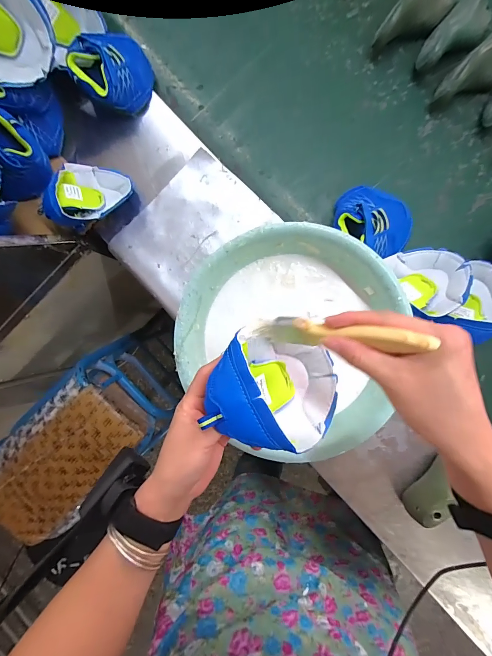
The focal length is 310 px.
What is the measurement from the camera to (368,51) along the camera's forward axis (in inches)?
21.13

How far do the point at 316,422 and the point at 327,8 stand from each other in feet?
2.252

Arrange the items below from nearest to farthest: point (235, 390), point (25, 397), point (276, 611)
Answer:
point (235, 390), point (276, 611), point (25, 397)

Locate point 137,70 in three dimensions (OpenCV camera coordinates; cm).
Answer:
(-18.2, -43.2, 52.7)

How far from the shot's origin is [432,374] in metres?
0.216

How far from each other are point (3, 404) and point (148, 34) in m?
0.980

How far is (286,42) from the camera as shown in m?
0.552

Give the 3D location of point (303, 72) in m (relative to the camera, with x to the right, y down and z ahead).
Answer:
(0.099, -0.443, 0.545)

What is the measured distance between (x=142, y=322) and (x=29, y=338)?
17.68 inches

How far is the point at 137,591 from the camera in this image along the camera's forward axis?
0.297 metres

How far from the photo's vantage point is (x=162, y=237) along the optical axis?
54.4cm

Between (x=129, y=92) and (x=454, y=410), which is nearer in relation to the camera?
(x=454, y=410)

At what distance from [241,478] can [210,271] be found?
1.753 ft

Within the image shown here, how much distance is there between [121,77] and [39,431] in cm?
66.0

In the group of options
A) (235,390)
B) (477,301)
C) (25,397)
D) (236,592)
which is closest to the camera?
(235,390)

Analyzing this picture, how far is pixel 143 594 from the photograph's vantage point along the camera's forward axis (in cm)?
30.0

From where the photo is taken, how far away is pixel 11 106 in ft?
1.596

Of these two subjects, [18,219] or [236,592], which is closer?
[236,592]

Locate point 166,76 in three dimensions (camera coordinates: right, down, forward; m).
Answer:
(-0.144, -0.453, 0.568)

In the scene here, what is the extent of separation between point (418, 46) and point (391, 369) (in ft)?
2.009

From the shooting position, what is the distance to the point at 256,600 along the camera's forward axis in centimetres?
41.7

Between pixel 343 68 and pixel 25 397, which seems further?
pixel 25 397

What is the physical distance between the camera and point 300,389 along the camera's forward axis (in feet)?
1.151
